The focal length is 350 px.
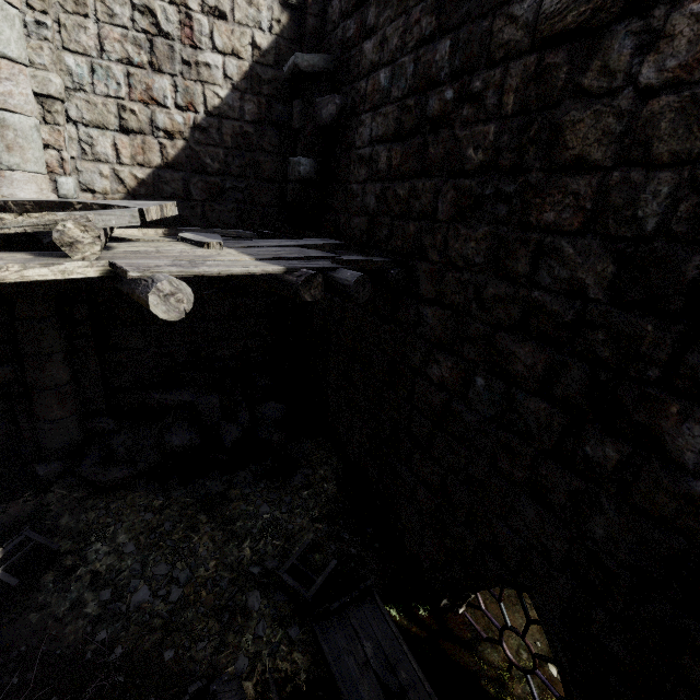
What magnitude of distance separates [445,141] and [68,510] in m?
7.69

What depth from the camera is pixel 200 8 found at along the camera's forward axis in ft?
18.7

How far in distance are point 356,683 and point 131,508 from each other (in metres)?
4.26

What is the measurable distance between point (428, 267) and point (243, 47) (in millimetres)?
5447

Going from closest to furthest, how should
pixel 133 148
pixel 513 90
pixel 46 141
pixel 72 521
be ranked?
pixel 513 90, pixel 46 141, pixel 72 521, pixel 133 148

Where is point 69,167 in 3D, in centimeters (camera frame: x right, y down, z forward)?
(-438, -284, 546)

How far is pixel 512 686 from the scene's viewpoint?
159 inches

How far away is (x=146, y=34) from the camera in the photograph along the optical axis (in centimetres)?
550

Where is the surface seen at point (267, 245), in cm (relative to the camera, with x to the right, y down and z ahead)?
(-99, -125, 418)

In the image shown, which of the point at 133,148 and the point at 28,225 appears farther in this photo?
the point at 133,148

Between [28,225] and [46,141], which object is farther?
[46,141]

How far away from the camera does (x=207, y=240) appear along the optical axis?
12.7 feet

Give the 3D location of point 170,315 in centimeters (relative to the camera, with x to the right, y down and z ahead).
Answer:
(-127, -24, 247)

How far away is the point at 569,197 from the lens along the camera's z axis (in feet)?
9.37

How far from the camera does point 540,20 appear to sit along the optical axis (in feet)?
9.52

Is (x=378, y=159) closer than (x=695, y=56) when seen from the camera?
No

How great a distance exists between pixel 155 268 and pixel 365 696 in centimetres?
489

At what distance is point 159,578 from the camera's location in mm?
4867

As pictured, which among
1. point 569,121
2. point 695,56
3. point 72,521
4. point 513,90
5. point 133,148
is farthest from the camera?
point 133,148

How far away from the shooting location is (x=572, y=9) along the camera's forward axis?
2689 millimetres

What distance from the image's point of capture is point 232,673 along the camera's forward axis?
4043 millimetres

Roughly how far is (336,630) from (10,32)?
869 centimetres

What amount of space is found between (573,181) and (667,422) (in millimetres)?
1951
